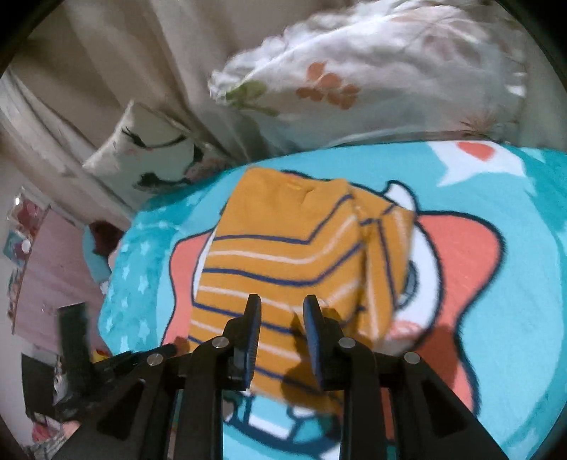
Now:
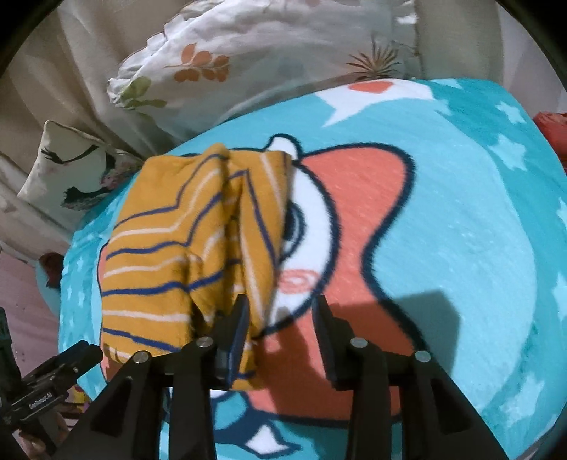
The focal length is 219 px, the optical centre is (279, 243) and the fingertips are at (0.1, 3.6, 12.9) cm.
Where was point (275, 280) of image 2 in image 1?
[388, 327]
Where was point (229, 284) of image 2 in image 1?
[356, 329]
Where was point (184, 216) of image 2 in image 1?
[318, 255]
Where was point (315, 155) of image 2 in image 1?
[431, 216]
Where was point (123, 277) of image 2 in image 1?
[237, 301]
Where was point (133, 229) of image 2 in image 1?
[251, 251]
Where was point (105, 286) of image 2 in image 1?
[204, 299]
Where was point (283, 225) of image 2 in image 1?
[404, 283]
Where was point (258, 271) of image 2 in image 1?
[381, 322]
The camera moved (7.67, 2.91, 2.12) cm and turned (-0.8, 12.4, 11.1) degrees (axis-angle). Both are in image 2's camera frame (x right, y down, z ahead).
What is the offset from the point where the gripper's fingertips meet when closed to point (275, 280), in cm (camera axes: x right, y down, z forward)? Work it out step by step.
Match in image 1: (388, 327)
Lens distortion: too large to triangulate
Estimated depth ≈ 17.7 cm
Right of the camera = (x - centre x) * depth / focal length = (275 - 279) * 17.7 / 219 = -0.3 cm
Down from the camera = (y - centre y) * depth / focal length = (280 - 243) * 17.7 / 219 = 3.0 cm
From the fingertips = (right, down, depth) - fingertips = (-0.3, 3.0, 17.7) - (0.1, 3.6, 12.9) = (-0.4, -0.6, 4.8) cm
Would closing now pinch that exact spot? no
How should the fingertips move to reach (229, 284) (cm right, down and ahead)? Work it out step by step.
Match in image 1: (356, 329)
Lens distortion: too large to triangulate
Estimated depth ≈ 15.6 cm
Right of the camera ≈ -3.7 cm
Down from the camera ≈ 3.0 cm
From the fingertips = (right, down, depth) - fingertips = (-3.7, 3.0, 15.6) - (0.1, 3.6, 12.9) = (-3.8, -0.6, 2.7) cm
Would closing now pinch that exact spot? no
